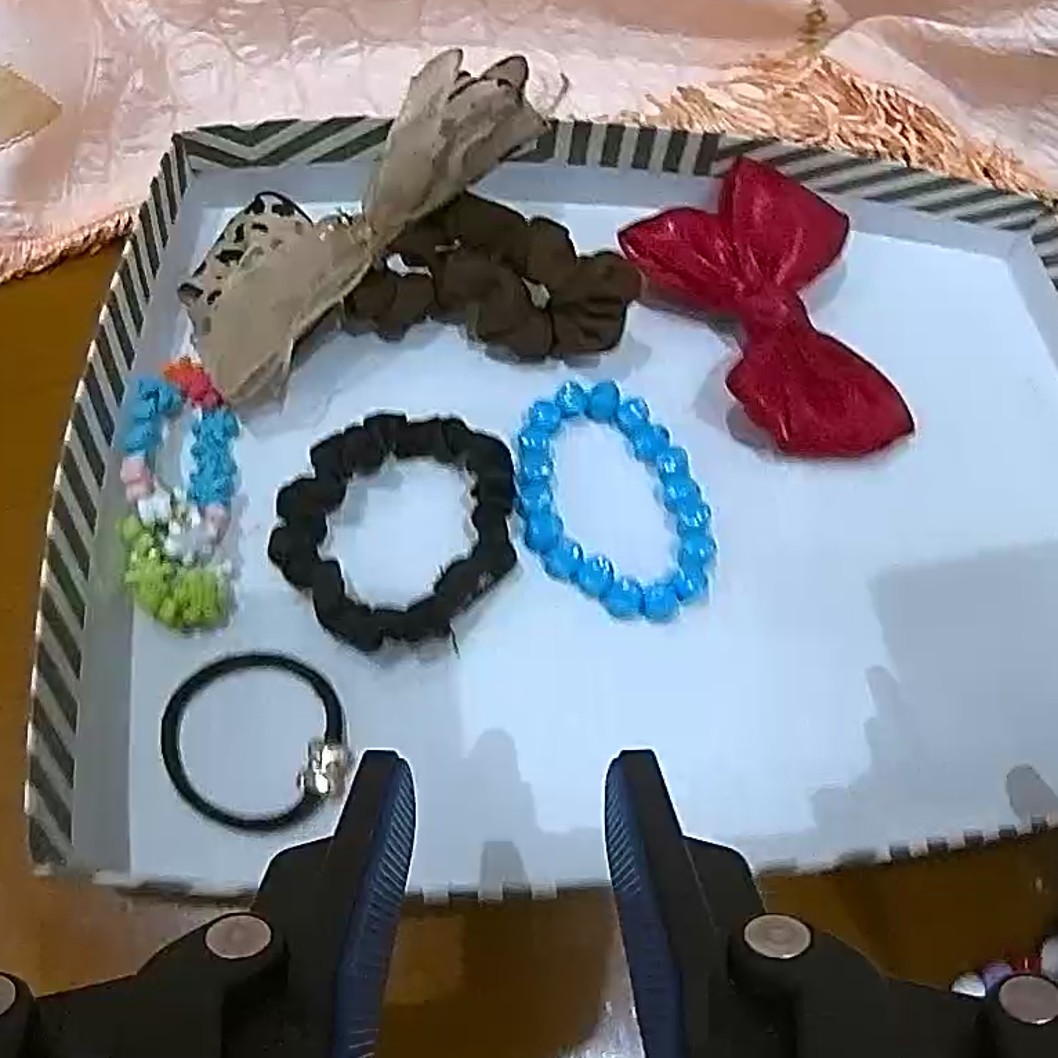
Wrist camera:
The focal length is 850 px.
Measured across, the black scrunchie @ <386, 438> comes to 6.3 cm.
In camera coordinates, the black scrunchie @ <386, 438> has a depth of 22.1 cm.
The real-world distance between the brown scrunchie @ <478, 264> and the red fabric bow @ <746, 257> is approximately 8.7 cm.
